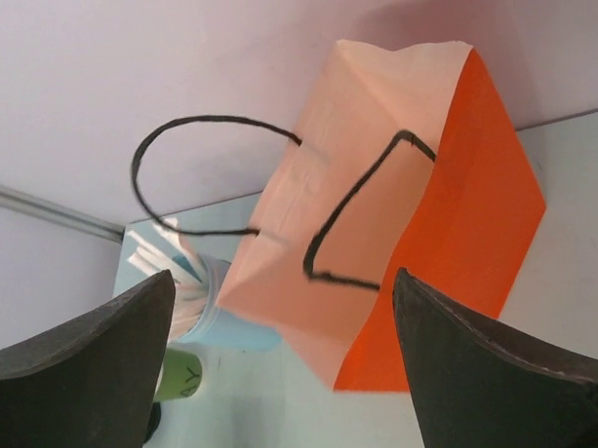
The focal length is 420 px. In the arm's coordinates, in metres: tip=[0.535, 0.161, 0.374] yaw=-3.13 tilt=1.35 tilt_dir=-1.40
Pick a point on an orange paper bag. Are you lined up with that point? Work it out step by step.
Orange paper bag: at (427, 205)
Where the gripper would land if it went straight down: (497, 366)
Error right in the image ≈ 0.028 m, after correcting for the viewing angle (in raw pixels, the point is left of the landing spot)
Error up in the image ≈ 0.064 m
Image right, in the arm's axes = (cos(yaw), sin(yaw)) = (cos(-3.13), sin(-3.13)) = (-1.000, -0.012)
Image up, in the arm's axes = (-sin(yaw), cos(yaw)) = (0.012, -1.000)
Move = error right × image right + error up × image up = 0.028 × (-1.000, -0.012) + 0.064 × (0.012, -1.000) = (-0.027, -0.064) m
New position = tip + move = (0.535, 0.161) + (-0.027, -0.064) = (0.508, 0.097) m
Length of the move = √((-0.027)² + (-0.064)²) = 0.069 m
Lined up (within 0.02 m)? 0.069 ≥ 0.02, so no
